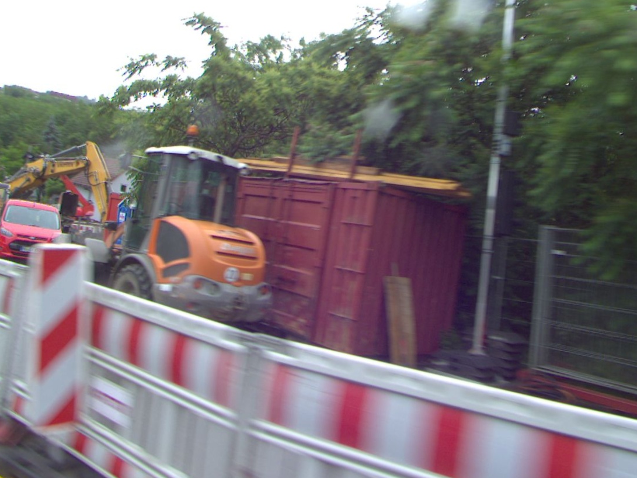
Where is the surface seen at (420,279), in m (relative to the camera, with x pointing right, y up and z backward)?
(1.47, -0.57, -8.38)

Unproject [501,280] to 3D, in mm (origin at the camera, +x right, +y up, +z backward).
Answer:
(2886, -629, -9163)

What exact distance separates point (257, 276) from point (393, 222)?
6.48ft

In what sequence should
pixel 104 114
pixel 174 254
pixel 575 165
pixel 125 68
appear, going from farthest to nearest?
1. pixel 104 114
2. pixel 125 68
3. pixel 174 254
4. pixel 575 165

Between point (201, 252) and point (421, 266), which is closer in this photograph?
point (201, 252)

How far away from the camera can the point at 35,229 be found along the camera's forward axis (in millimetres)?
15898

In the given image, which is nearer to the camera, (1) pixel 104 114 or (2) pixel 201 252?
(2) pixel 201 252

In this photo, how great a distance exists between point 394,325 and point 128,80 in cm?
887

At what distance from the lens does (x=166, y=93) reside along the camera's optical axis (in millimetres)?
15104

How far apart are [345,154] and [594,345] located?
4.82 meters

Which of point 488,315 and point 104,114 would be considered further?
point 104,114

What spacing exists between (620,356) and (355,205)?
4.14 metres

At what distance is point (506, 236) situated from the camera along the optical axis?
28.9 ft

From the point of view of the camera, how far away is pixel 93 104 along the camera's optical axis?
1433 cm

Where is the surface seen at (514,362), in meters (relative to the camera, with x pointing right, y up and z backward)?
(2.66, -1.61, -7.87)

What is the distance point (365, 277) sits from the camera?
7.56 meters

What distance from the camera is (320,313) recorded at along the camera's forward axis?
8.09m

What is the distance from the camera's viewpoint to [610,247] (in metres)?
7.11

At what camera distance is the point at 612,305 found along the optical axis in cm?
731

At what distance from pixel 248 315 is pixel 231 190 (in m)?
2.00

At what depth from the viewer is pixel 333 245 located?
8060 millimetres

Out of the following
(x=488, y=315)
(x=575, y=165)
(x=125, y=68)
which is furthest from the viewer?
(x=125, y=68)

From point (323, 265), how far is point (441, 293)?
1.94 m
